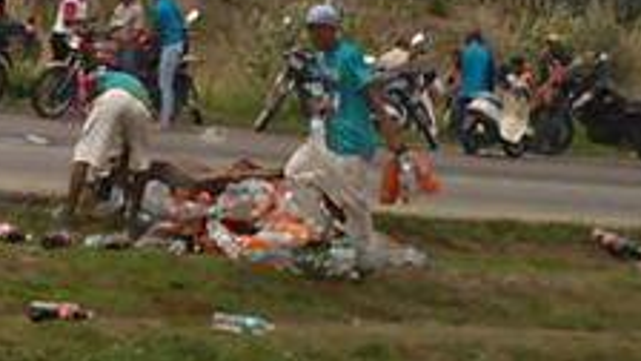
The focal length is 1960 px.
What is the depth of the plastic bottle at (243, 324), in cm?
1035.2
